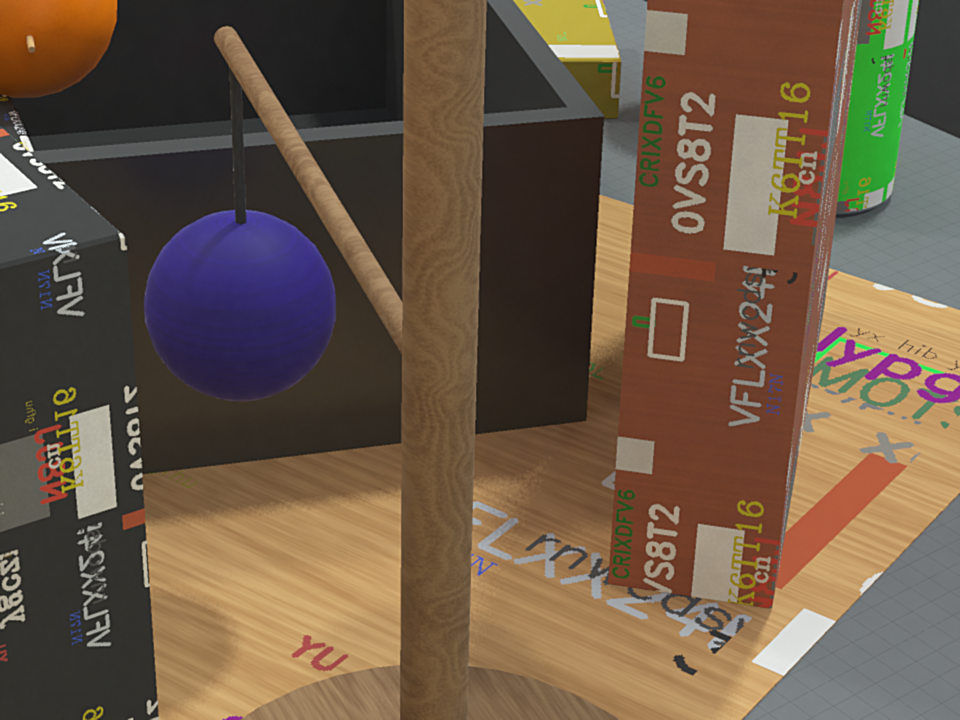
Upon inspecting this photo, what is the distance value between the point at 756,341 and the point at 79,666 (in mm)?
243

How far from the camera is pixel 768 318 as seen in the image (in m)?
0.606

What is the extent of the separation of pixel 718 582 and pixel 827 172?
135 mm

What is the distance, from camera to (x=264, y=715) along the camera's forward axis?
584 mm

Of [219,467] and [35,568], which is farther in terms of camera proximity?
[219,467]

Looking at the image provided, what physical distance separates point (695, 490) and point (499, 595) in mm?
72

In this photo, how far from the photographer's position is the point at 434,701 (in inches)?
20.26

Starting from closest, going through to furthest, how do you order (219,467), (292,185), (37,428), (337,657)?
(37,428)
(337,657)
(292,185)
(219,467)

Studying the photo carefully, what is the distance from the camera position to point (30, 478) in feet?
1.386

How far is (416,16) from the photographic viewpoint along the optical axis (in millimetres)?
427

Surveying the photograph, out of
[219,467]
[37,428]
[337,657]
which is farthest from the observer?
[219,467]

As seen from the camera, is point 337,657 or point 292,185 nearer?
point 337,657

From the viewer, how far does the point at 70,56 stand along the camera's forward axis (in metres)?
0.787

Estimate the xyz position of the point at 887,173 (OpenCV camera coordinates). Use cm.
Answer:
(17.8, -8.2, 90.5)

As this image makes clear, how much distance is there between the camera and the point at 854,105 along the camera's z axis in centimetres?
87.5

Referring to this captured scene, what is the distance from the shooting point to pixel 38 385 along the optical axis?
41.4 cm

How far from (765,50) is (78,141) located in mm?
464

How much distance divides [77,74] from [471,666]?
12.49 inches

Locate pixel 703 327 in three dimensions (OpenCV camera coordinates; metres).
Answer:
(0.066, -0.010, 0.612)

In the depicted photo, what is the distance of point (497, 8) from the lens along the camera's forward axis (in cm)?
77.9

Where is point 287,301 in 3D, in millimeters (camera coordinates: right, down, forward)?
(-55, -17, 592)

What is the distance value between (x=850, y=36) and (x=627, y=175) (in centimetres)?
27.2
